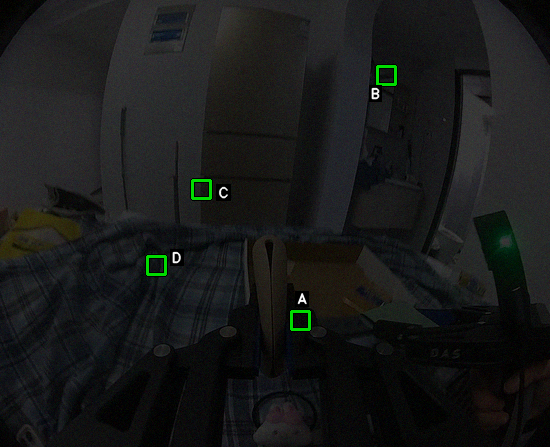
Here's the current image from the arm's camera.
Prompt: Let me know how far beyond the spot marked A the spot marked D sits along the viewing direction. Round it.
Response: around 22 centimeters

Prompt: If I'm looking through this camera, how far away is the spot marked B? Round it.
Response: around 152 centimeters

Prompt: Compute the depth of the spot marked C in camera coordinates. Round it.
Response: around 114 centimeters

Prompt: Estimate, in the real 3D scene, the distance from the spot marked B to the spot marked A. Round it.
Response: around 232 centimeters

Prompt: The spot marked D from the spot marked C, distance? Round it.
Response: around 90 centimeters

